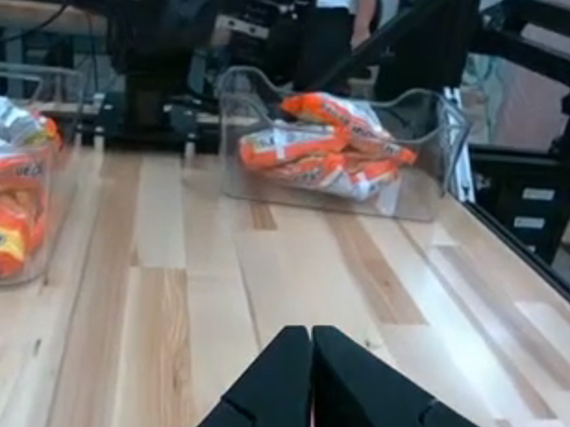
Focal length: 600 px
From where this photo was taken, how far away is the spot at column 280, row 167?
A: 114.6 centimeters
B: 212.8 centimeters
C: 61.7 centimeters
C: 61.7 centimeters
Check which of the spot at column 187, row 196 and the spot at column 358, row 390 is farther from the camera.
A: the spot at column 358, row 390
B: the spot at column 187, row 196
B: the spot at column 187, row 196
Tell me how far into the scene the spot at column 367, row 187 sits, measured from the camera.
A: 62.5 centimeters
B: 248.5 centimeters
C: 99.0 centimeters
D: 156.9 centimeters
A: 62.5 centimeters
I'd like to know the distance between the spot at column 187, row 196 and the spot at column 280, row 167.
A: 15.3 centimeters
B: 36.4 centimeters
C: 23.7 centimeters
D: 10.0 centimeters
D: 10.0 centimeters
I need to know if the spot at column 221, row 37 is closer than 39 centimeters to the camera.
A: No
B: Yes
A: No
